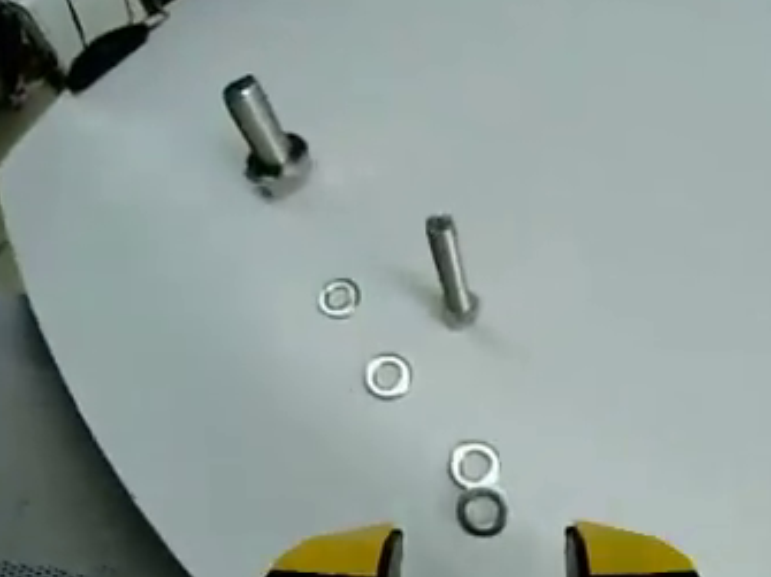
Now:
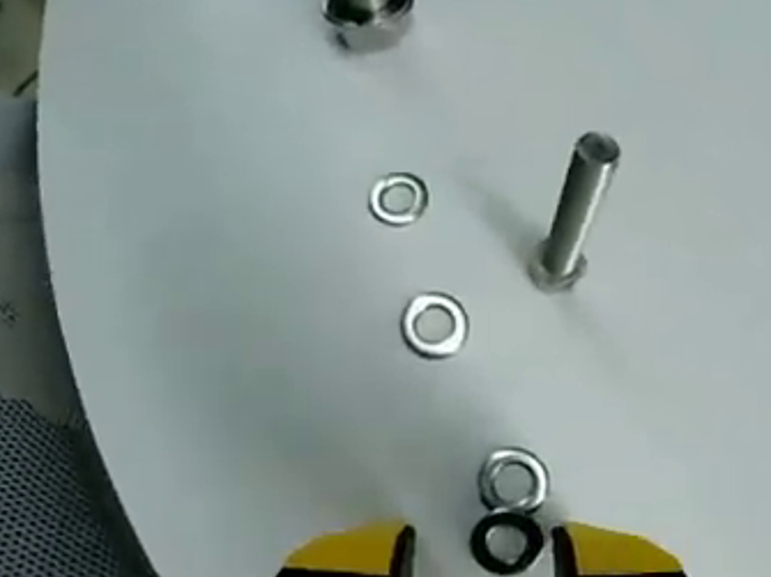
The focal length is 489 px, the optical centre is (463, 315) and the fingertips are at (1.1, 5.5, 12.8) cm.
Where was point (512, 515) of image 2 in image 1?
[481, 489]
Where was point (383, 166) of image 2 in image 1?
[321, 279]
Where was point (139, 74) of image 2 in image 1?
[110, 253]
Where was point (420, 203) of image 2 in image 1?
[355, 296]
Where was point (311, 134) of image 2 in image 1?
[262, 269]
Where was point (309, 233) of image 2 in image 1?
[281, 340]
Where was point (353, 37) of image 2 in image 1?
[272, 187]
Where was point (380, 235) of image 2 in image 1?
[332, 327]
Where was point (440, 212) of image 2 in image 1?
[371, 298]
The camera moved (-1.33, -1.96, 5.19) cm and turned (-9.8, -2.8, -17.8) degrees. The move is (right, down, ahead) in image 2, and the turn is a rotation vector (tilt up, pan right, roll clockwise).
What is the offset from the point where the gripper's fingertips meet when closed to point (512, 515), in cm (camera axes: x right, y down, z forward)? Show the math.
Match in image 1: (481, 489)
Lens distortion: small
Without the rotation = (481, 489) rotated by (9.8, 2.8, 17.8) degrees = (464, 402)
Parallax in y = 402 - 515 = -113 px
Pixels from centre = 402 - 315 = 87 px
Depth = (focal length × move down - pixels from centre × move ahead) / parallax = (489 × (-1.96) - 87 × 5.19) / (-113) = (-958.44 - 451.53) / (-113) = -1409.97 / (-113) = 12.5 cm
Right of the camera ≈ 1.3 cm
Down from the camera ≈ 5.5 cm
From the fingertips = (right, down, depth) - fingertips = (1.3, 5.5, 12.5) - (1.1, 5.5, 12.8) = (0.2, 0.0, -0.3) cm
Would the fingertips close on that exact spot? yes
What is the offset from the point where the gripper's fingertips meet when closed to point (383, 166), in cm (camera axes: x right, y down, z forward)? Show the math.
Match in image 1: (321, 279)
Lens distortion: too large to triangulate
Depth ≈ 15.7 cm
Right of the camera ≈ -2.7 cm
Down from the camera ≈ -5.0 cm
From the fingertips = (right, down, depth) - fingertips = (-2.7, -5.0, 15.7) - (1.1, 5.5, 12.8) = (-3.8, -10.5, 2.9) cm
Would the fingertips close on that exact spot? no
